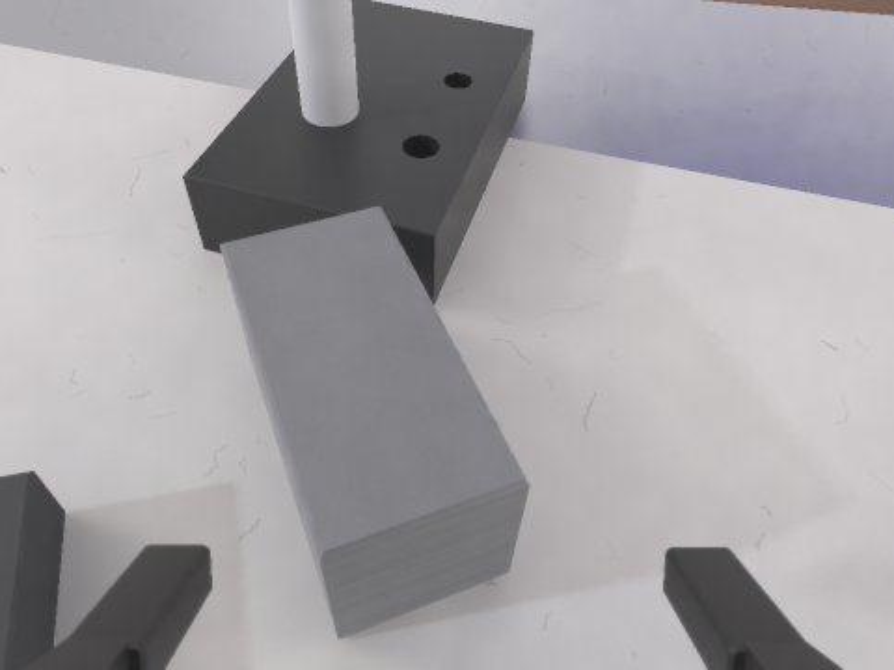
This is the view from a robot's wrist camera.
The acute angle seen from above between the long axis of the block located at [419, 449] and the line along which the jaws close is 68°.
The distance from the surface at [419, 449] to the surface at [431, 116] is 0.131 m.
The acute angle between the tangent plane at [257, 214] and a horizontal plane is 90°.
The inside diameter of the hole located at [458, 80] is 0.010 m.
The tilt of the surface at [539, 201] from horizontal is 0°.
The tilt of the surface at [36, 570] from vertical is 0°.
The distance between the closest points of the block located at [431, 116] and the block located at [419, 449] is 0.007 m.
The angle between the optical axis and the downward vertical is 40°.
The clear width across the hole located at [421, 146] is 0.012 m.
